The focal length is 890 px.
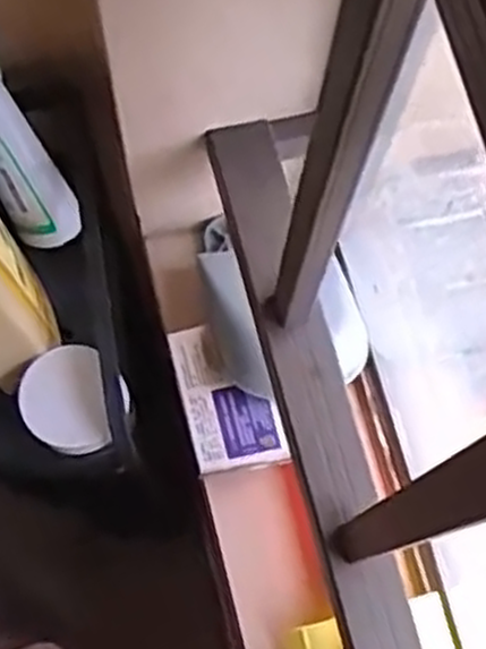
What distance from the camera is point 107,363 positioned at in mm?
553

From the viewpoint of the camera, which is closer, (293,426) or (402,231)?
(293,426)

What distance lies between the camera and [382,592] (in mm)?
448

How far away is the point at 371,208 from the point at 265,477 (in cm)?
20.5

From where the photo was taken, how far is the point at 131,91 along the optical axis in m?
0.491

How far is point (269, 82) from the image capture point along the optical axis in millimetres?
504

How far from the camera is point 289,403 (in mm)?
494

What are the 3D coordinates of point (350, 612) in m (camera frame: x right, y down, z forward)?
(0.056, 0.149, 0.450)

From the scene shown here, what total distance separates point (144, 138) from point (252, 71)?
74mm

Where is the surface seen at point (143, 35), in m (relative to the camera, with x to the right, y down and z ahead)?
(-0.050, -0.142, 0.457)

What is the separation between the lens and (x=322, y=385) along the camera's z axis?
48.9cm

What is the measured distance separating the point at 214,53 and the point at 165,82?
31 mm

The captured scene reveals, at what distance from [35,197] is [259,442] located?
223mm

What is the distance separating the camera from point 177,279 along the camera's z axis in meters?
0.647

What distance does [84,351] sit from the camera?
0.563m

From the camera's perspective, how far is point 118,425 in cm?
56.3

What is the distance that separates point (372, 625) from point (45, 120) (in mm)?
400

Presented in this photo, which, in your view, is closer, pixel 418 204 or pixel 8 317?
pixel 8 317

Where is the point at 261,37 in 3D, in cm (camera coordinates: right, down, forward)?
(0.9, -14.6, 47.6)

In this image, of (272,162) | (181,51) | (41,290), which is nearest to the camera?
(181,51)

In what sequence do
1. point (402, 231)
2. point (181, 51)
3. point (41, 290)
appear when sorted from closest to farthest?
point (181, 51) < point (41, 290) < point (402, 231)

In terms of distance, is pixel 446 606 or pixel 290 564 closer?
pixel 446 606

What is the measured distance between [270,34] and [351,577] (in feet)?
0.929
